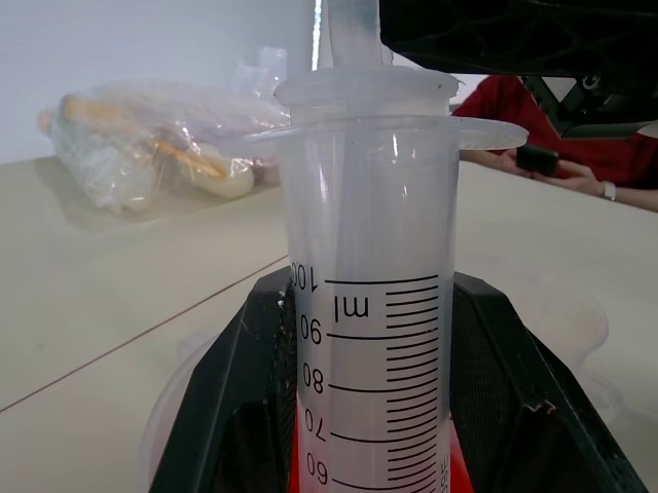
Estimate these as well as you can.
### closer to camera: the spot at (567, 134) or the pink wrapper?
This image doesn't seem to have a pink wrapper in it.

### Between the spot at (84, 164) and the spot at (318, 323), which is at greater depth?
The spot at (84, 164).

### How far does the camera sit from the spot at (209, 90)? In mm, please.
501 mm.

